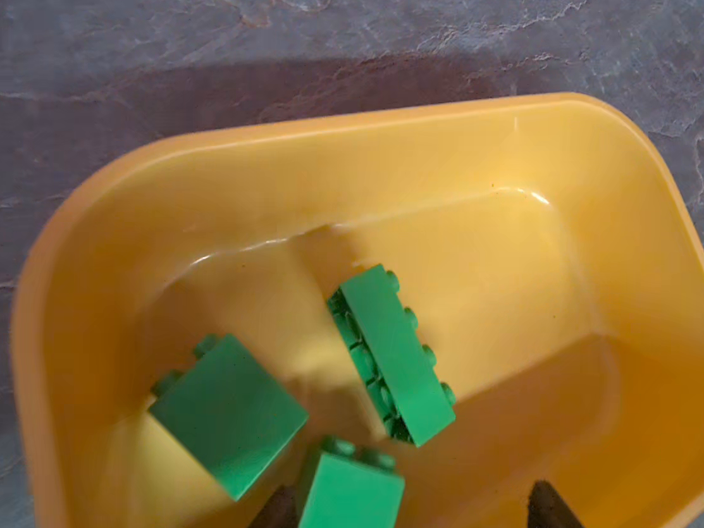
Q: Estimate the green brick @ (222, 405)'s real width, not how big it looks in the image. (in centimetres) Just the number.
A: 3.8
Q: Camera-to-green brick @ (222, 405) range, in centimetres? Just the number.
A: 13.6
